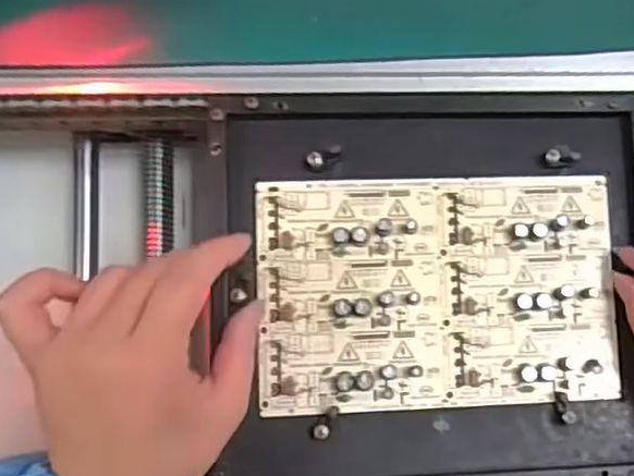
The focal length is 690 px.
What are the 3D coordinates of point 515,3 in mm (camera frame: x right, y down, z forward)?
(124, -144, 423)

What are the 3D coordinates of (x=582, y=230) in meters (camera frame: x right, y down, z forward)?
(0.161, -0.005, 0.397)

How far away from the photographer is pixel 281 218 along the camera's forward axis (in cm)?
42.1

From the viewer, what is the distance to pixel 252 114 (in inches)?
16.75

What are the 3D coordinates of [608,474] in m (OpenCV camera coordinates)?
(0.165, 0.134, 0.360)

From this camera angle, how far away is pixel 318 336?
0.405m

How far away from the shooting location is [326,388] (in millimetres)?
399

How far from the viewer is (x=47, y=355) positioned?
1.141 feet

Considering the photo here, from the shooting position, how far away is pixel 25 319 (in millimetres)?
351

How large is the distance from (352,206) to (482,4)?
14.8cm

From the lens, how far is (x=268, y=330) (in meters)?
0.409

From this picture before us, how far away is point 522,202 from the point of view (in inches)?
15.94

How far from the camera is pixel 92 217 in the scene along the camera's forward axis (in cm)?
51.3
